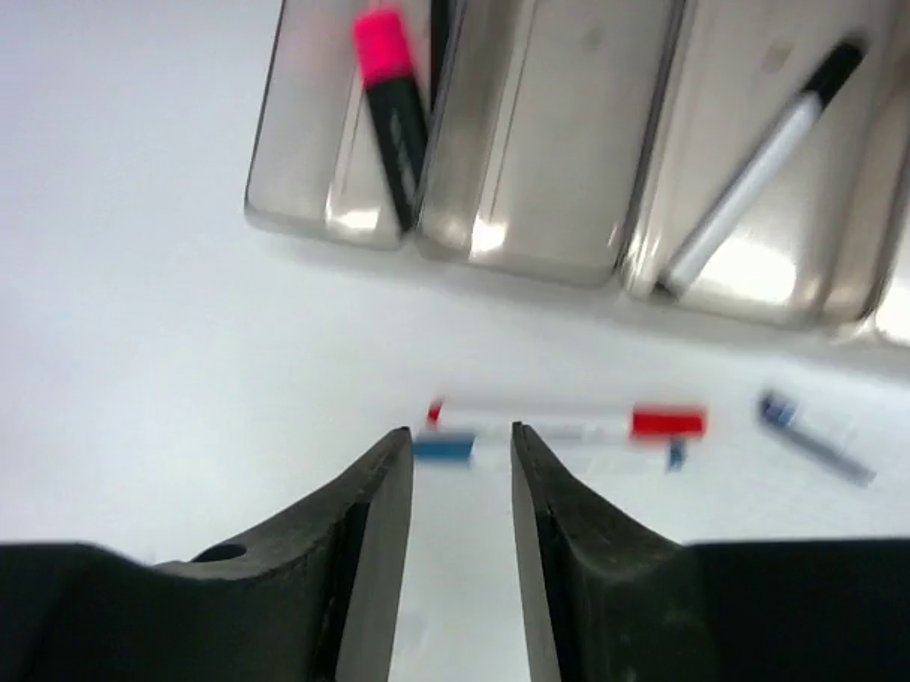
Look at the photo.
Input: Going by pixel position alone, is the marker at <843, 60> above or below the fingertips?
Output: above
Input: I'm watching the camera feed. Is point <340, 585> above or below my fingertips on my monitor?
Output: below
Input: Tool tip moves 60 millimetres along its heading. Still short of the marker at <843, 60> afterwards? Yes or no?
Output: yes
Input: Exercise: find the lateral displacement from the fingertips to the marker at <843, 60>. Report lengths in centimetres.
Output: right by 14.5 centimetres
